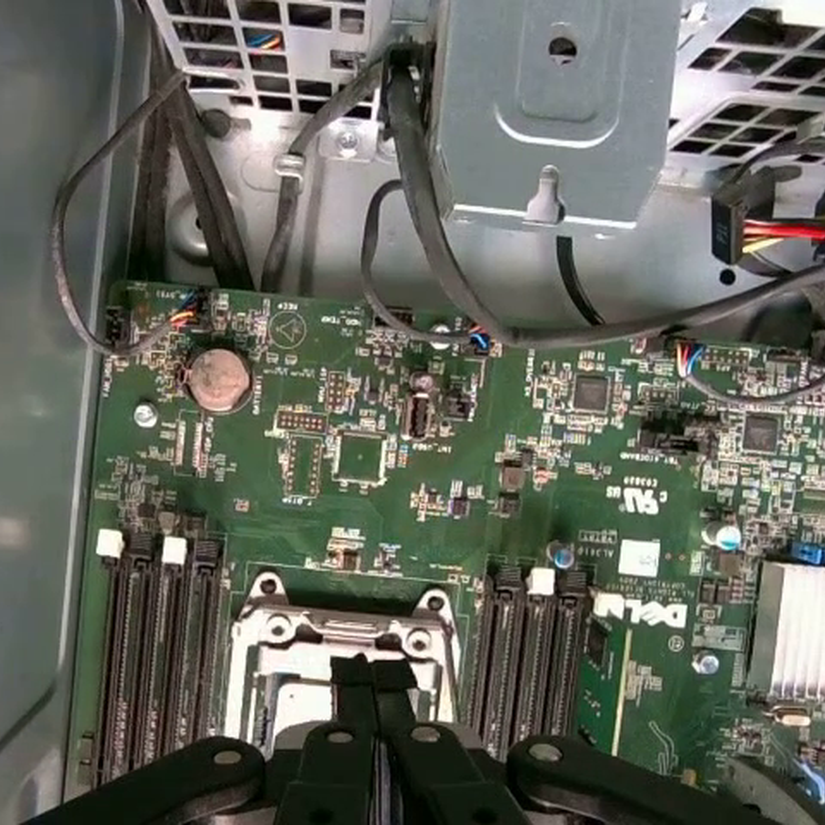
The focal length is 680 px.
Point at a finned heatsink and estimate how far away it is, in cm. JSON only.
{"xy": [815, 631], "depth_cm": 21.5}
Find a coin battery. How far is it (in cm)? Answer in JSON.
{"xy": [215, 377], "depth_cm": 22.0}
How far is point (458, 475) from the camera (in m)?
0.226
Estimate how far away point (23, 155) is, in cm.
16.5
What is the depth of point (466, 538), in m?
0.227
